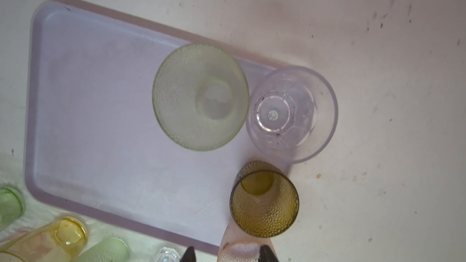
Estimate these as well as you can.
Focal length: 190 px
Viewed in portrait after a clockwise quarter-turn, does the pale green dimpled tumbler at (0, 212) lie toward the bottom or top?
top
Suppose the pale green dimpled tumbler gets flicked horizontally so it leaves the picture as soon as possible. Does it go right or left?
left
